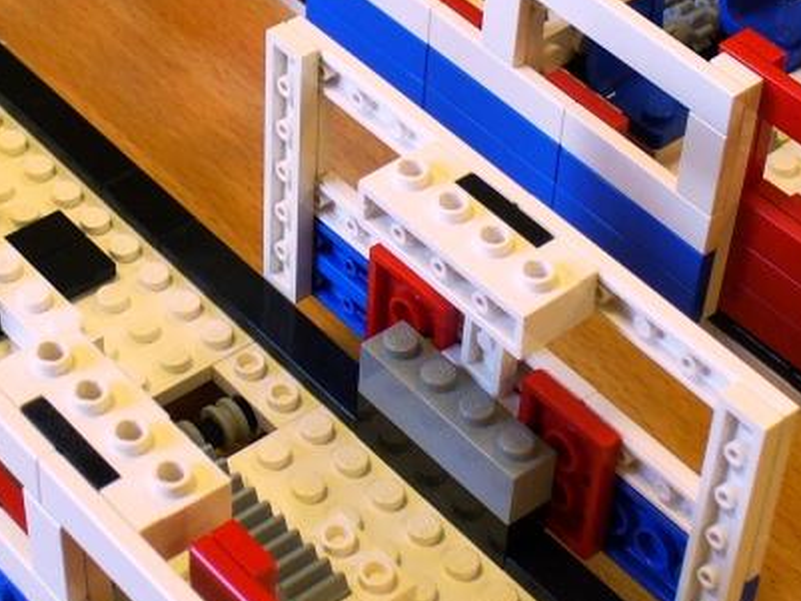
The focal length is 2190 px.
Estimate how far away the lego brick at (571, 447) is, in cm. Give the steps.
Edge pixels: (539, 369), (588, 559)
Physical size: about 2.7 cm
Size in the image = sqrt((588 - 539)^2 + (559 - 369)^2) = 196 px
Distance = focal length * physical size / size in the image = 2190 * 2.7 / 196 = 30.2 cm
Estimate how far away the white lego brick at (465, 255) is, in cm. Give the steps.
Edge pixels: (394, 160), (572, 328)
Physical size: about 3.3 cm
Size in the image = sqrt((572 - 394)^2 + (328 - 160)^2) = 245 px
Distance = focal length * physical size / size in the image = 2190 * 3.3 / 245 = 29.5 cm
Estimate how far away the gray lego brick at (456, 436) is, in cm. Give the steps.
Edge pixels: (363, 341), (548, 501)
Physical size: about 3.6 cm
Size in the image = sqrt((548 - 363)^2 + (501 - 341)^2) = 245 px
Distance = focal length * physical size / size in the image = 2190 * 3.6 / 245 = 32.2 cm
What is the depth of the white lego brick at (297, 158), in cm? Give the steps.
Edge pixels: (295, 17), (288, 298)
Physical size: about 4.2 cm
Size in the image = sqrt((295 - 288)^2 + (298 - 17)^2) = 281 px
Distance = focal length * physical size / size in the image = 2190 * 4.2 / 281 = 32.7 cm
